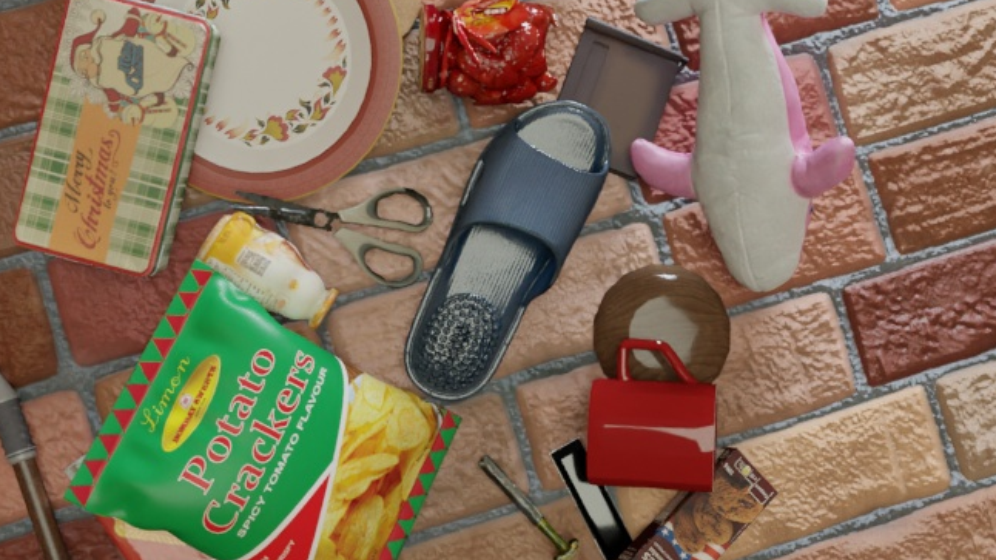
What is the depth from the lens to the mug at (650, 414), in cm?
111.0
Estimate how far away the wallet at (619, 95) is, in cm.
116.8
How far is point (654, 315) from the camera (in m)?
1.140
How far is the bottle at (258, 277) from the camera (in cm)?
110.1
